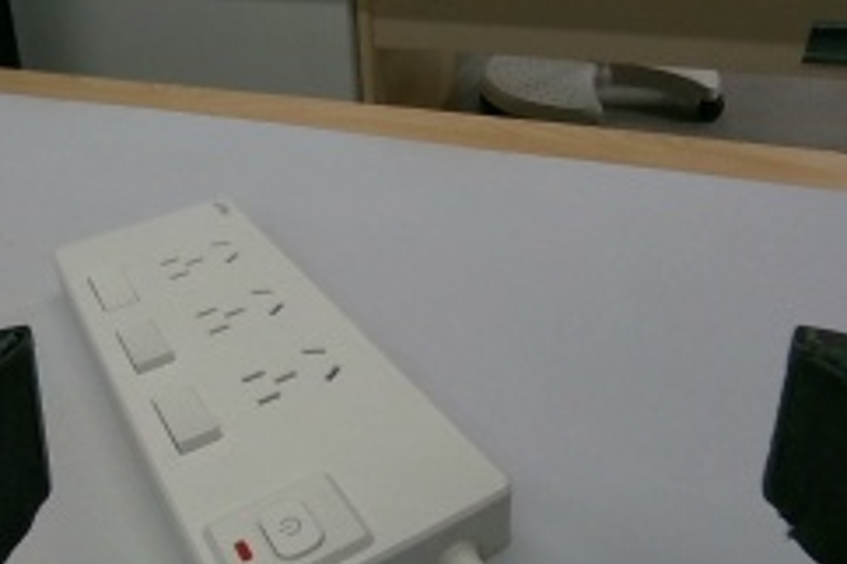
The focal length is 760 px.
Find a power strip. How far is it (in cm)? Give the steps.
Position in the image: (271, 446)
Edges: (179, 533), (441, 416)
Size in pixels = sqrt((441 - 179)^2 + (533 - 416)^2) = 287 px
Real size ≈ 8.5 cm
Distance = focal length * real size / size in pixels = 760 * 8.5 / 287 = 22.5 cm
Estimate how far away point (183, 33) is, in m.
1.732
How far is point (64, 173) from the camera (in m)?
0.460
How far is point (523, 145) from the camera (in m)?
0.489
